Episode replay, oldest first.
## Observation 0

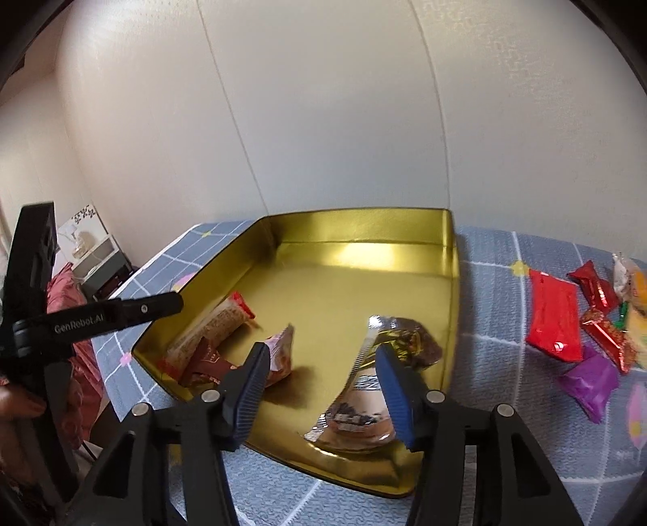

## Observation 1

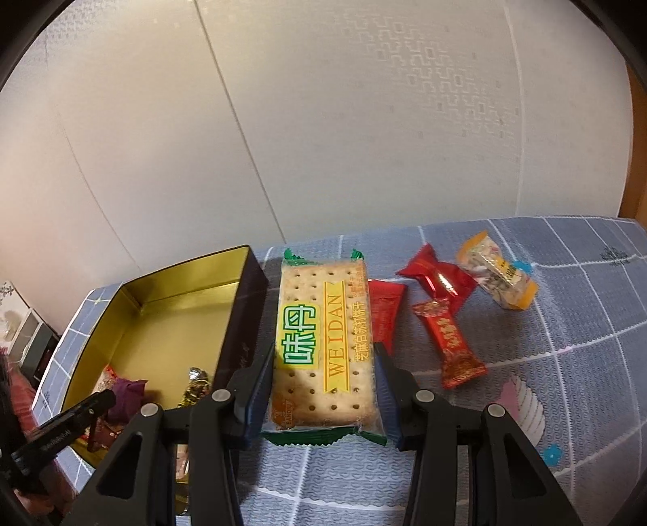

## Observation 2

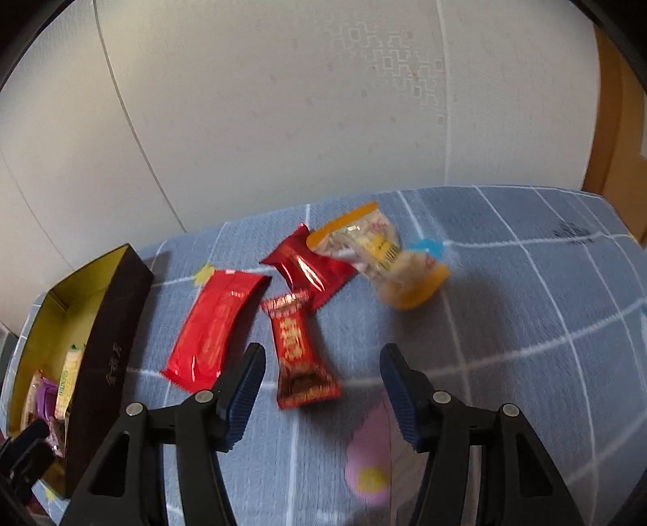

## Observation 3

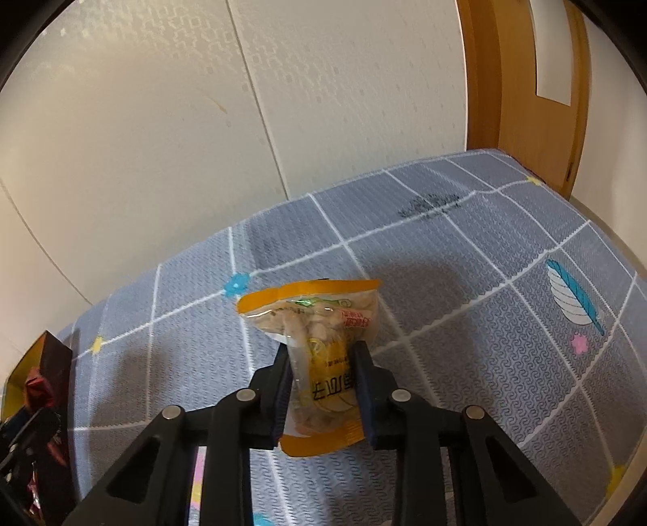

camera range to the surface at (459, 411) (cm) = 11.5
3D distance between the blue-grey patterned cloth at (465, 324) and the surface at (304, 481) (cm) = 14.4
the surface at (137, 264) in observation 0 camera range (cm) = 180.1
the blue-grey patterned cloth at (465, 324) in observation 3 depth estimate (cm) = 14.9
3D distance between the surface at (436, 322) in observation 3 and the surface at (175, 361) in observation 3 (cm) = 20.4
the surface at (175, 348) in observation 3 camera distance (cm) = 18.2
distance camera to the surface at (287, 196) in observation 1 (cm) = 34.6
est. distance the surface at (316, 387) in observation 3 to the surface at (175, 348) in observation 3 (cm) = 15.3
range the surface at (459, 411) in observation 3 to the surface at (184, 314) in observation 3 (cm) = 23.2
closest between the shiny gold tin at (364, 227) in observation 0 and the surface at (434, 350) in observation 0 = surface at (434, 350) in observation 0
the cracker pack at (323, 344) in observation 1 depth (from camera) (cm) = 11.1
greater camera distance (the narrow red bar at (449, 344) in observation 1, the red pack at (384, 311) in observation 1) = red pack
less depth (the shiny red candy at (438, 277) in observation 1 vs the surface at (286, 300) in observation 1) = surface at (286, 300) in observation 1
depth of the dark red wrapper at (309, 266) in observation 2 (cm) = 18.8
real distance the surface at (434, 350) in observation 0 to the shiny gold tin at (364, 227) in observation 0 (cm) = 20.6
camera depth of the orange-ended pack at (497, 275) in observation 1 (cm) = 17.4
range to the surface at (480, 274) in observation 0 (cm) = 22.6
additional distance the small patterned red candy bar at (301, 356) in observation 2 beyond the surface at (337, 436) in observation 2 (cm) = 2.1
